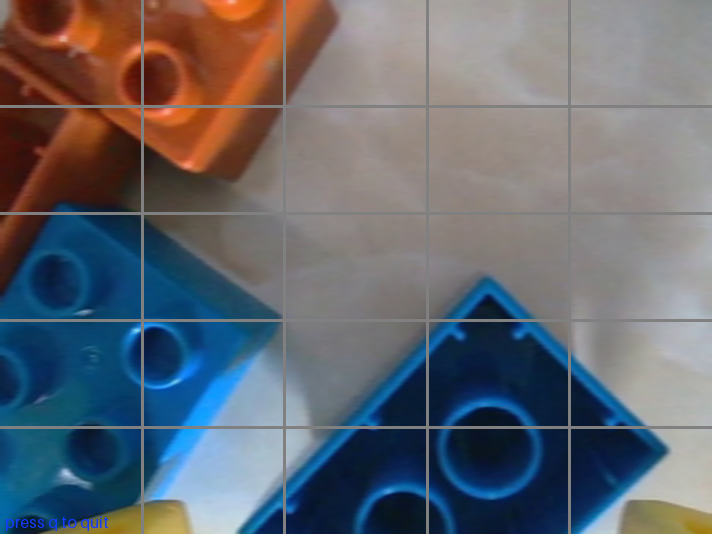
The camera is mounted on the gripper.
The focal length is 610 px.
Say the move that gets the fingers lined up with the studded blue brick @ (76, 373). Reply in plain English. 5cm left and 3cm up, then it's aligned.
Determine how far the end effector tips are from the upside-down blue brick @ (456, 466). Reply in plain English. About 2cm straight-line.
